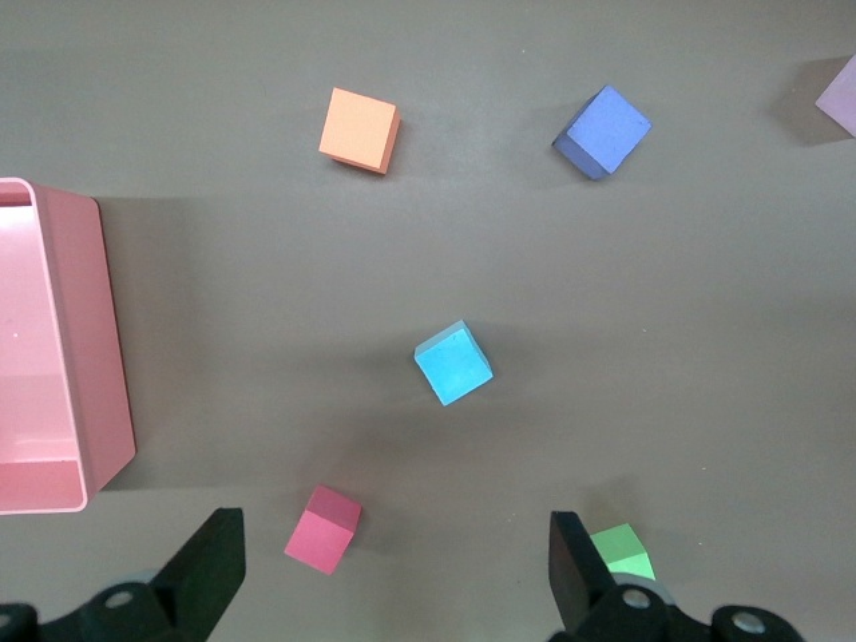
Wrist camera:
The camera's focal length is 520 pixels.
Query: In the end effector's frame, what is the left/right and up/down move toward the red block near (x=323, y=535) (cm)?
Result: 10.9 centimeters to the left, 19.9 centimeters down
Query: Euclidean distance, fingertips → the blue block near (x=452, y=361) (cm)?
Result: roughly 36.1 centimeters
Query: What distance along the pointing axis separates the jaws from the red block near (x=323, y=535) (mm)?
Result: roughly 382 millimeters
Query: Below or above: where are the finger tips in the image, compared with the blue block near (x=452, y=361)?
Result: below
